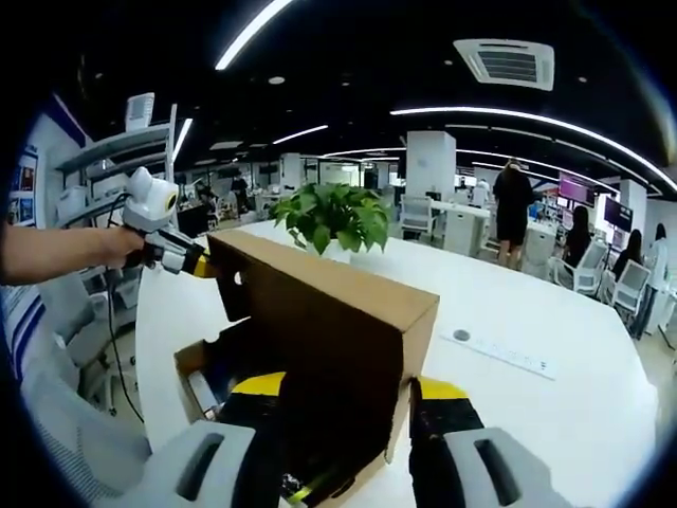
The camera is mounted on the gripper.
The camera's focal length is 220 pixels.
When a scanner sweeps this picture from top to bottom, does it reach the potted green plant later than the white strip?
a) no b) yes

a

If someone who confuses left with right were asked to point at the object on the left here, which would they point at, the potted green plant or the white strip?
a) the potted green plant b) the white strip

b

Which way must the camera pan, right or left, for the white strip to arrive at the middle of the frame?
a) left b) right

b

Would the potted green plant take up less of the picture if it were relocated to the white strip's position?
a) yes b) no

b

Would a camera move just long enough to touch the potted green plant be too short to touch the white strip?
a) no b) yes

a

